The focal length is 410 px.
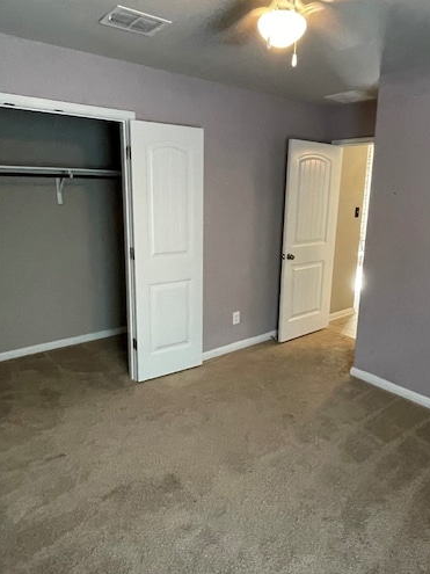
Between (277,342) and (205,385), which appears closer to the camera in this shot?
(205,385)

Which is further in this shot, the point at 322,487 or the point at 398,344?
the point at 398,344

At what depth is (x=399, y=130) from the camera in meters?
2.87

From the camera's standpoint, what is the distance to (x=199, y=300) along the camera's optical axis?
11.7ft

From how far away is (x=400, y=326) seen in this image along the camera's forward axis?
3.09 m

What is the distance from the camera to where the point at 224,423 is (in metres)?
2.83

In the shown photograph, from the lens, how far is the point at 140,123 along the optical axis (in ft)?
9.52

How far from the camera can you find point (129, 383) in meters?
3.41

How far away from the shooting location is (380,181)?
304 centimetres

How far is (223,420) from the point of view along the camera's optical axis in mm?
2872

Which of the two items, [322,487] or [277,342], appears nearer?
[322,487]

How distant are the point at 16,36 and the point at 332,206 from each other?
2994mm

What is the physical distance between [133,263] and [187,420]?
120 centimetres

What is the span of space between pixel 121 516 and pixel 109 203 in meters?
2.89

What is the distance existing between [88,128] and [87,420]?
2.64 metres

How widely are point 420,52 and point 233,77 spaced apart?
132cm

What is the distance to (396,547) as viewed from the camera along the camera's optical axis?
187 centimetres

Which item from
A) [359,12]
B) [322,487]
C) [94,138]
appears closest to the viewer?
[359,12]

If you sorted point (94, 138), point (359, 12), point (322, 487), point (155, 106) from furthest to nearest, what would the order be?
point (94, 138), point (155, 106), point (322, 487), point (359, 12)

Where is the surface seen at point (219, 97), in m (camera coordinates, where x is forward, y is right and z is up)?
(3.34, 0.05, 1.56)

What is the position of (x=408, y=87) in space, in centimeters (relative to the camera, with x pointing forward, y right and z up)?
(276, 136, 140)

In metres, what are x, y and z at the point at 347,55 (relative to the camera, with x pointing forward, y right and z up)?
(2.43, 0.81, 1.42)

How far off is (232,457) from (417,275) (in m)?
1.81
